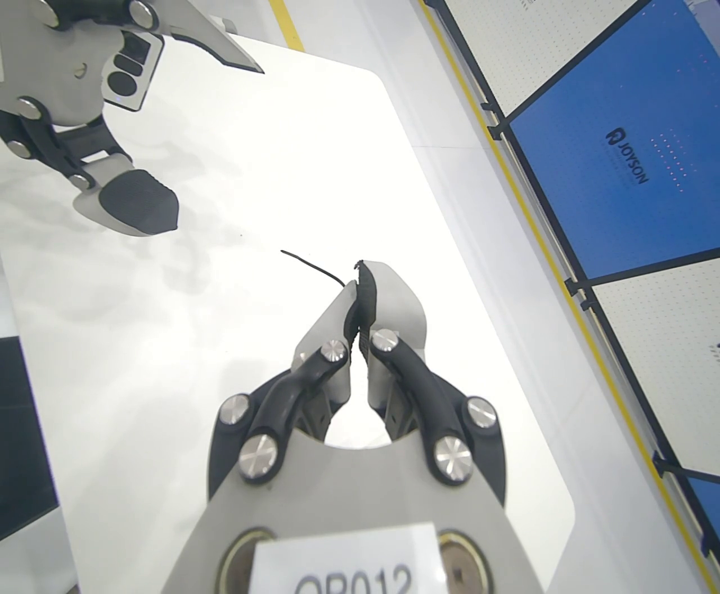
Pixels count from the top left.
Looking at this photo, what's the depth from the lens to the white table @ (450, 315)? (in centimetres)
Depth: 45.4 centimetres.
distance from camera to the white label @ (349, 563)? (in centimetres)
Approximately 4.4 centimetres.
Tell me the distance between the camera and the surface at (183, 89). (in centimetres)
Approximately 33.7 centimetres.
